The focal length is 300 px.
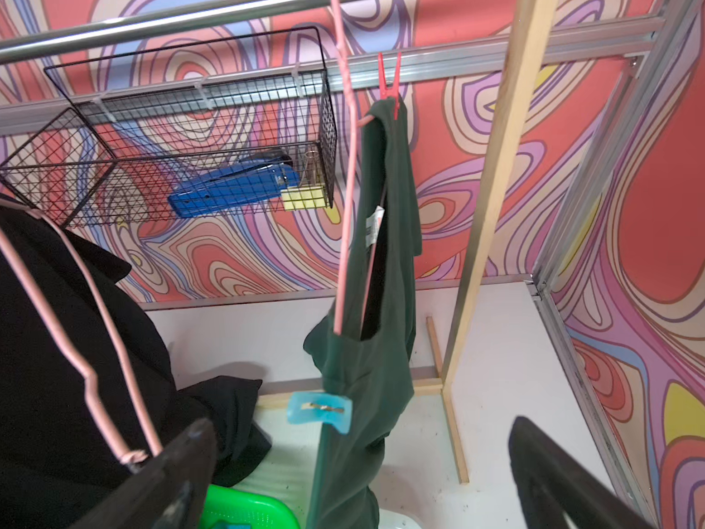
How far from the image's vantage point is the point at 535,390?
540 mm

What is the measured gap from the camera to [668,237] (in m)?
0.374

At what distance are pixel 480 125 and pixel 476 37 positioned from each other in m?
0.115

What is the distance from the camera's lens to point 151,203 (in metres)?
0.609

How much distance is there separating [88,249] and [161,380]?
25.3 cm

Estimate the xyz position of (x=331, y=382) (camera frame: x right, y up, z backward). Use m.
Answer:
(-0.011, -0.063, -0.174)

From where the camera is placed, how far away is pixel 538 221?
606mm

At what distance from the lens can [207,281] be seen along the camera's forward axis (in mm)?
771

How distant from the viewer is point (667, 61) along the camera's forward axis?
0.362 meters

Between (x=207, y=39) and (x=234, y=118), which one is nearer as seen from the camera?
(x=207, y=39)

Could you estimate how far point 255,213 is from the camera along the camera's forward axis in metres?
0.630

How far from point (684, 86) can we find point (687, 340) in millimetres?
284

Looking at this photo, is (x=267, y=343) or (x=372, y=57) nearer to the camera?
(x=372, y=57)

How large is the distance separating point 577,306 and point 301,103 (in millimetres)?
620

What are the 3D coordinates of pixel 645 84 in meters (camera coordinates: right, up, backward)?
(0.391, 0.222, -0.386)

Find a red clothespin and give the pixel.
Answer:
(389, 85)

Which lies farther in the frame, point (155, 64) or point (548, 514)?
point (155, 64)

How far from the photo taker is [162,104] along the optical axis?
0.433m
